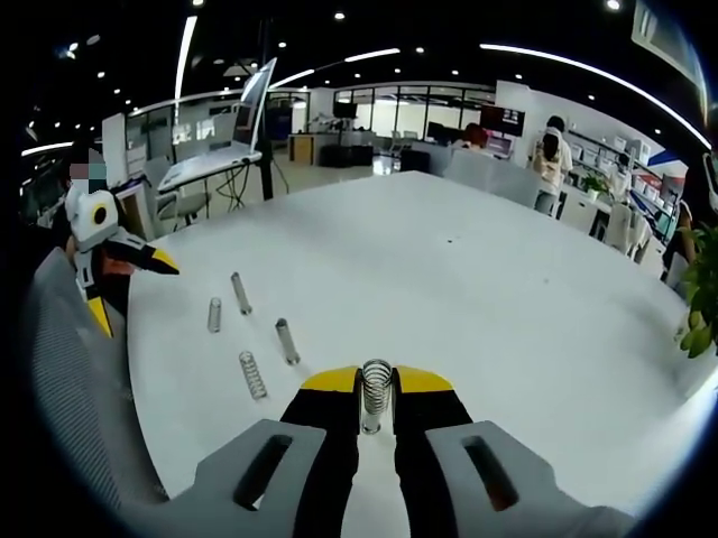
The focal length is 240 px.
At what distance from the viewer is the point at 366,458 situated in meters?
0.15

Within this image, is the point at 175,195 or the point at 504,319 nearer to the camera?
the point at 504,319

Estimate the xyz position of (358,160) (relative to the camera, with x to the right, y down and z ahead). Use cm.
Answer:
(-22.4, -235.1, 507.2)

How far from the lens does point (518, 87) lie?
10.664 ft

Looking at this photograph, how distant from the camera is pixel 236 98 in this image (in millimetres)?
4127

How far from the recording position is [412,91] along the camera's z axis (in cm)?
478.2

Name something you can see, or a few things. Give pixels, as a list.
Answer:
- held spring (377, 395)

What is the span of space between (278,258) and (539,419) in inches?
17.26

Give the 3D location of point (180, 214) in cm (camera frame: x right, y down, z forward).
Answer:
(-160.1, -42.0, 152.8)

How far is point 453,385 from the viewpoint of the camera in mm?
210

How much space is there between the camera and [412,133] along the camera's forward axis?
525.1 cm

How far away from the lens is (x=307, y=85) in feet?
16.27

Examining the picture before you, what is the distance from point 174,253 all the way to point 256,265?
0.737 ft

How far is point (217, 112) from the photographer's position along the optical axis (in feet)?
13.05

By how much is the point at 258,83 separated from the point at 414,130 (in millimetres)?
5764

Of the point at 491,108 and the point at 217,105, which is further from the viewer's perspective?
the point at 217,105

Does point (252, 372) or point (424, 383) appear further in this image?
point (252, 372)

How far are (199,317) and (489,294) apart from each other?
1.396ft
